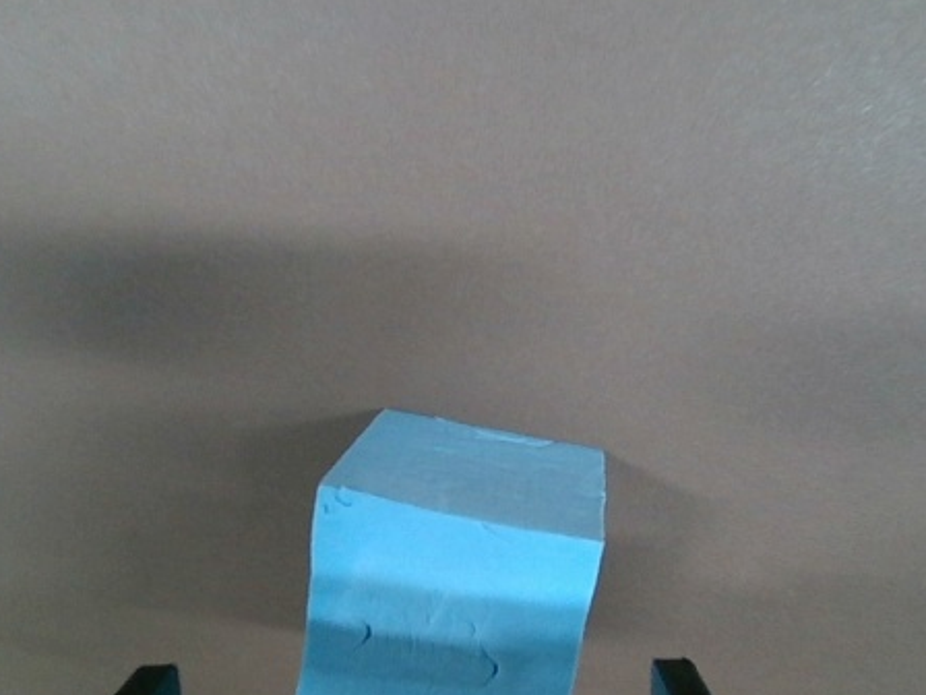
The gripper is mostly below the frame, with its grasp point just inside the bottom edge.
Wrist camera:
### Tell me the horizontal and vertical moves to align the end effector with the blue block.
Go 0.8 cm to the right and 3.5 cm up.

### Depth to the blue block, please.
Roughly 15.1 cm.

